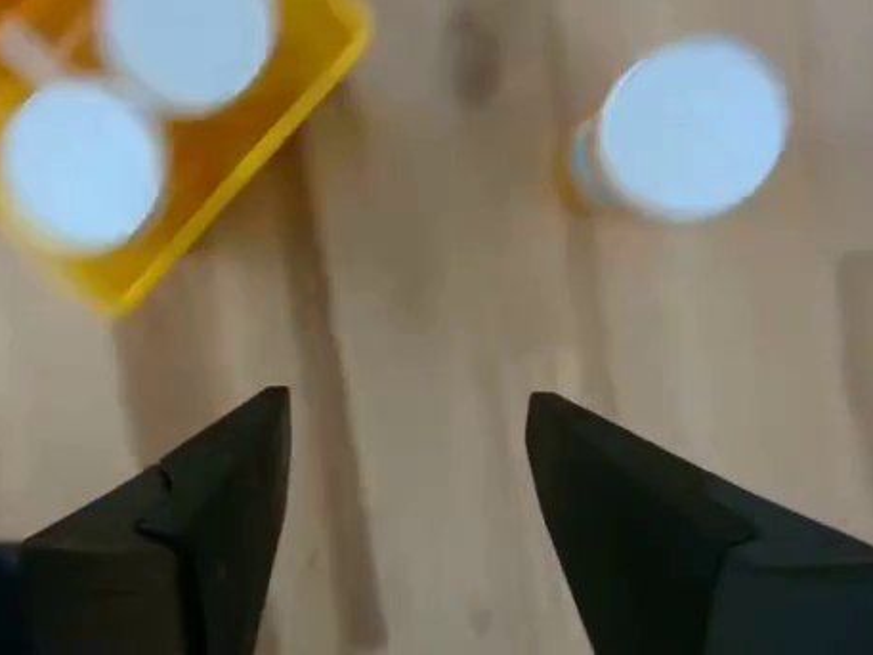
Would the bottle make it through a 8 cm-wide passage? yes
